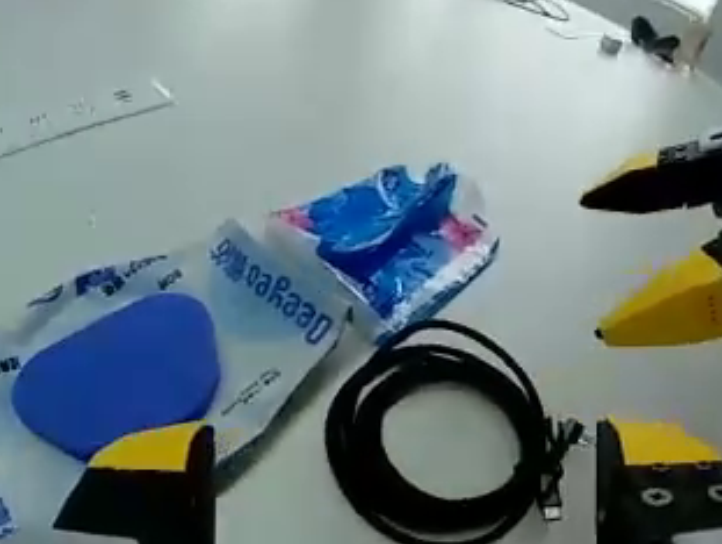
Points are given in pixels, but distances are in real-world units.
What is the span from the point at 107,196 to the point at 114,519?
0.917 ft

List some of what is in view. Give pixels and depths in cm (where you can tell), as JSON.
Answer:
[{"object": "long white strip", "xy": [22, 119], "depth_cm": 33.7}, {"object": "white tabletop", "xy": [230, 82], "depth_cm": 44.6}, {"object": "coiled black cable", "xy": [442, 433]}, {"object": "blue tissue pack", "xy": [379, 231], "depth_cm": 28.9}]

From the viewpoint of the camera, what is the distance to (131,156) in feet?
1.096

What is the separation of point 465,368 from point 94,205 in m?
0.255

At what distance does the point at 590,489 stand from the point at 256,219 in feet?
0.847

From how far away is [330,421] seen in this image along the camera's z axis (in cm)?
22.0

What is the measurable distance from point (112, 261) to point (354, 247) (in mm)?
145

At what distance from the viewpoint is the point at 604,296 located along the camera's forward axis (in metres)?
0.331

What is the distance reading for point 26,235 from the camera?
0.848ft

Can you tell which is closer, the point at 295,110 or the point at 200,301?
the point at 200,301

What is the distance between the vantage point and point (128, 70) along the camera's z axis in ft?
1.396

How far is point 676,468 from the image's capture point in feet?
0.262

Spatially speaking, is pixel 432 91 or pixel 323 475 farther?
pixel 432 91

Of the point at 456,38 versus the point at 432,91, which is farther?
the point at 456,38

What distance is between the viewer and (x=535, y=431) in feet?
0.746

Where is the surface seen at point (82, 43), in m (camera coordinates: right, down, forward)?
(-0.334, -0.252, 0.457)

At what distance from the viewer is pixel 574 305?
318mm

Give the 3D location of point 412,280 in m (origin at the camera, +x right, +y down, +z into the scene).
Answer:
(0.031, 0.005, 0.295)
